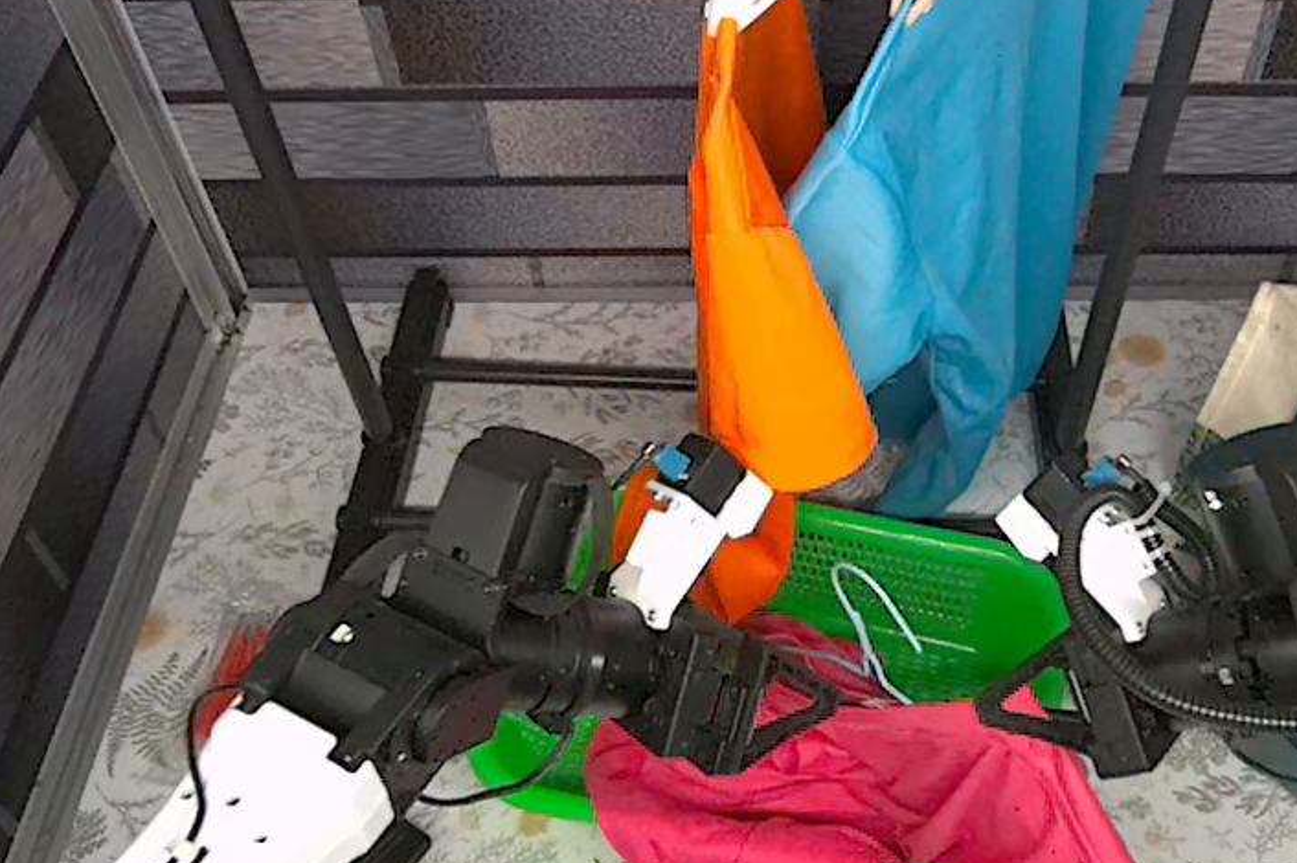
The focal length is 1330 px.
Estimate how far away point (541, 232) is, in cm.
122.6
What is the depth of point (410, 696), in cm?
50.6
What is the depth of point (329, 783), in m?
0.483
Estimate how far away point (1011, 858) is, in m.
0.710
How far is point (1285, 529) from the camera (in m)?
0.571
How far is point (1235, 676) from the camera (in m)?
0.605
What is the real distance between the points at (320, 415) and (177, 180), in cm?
23.3
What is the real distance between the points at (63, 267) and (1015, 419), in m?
0.767
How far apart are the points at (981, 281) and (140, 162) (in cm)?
75.1
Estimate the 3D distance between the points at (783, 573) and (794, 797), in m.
0.155
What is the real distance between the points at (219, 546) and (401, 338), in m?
0.230
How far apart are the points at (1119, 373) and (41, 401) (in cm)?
87.0
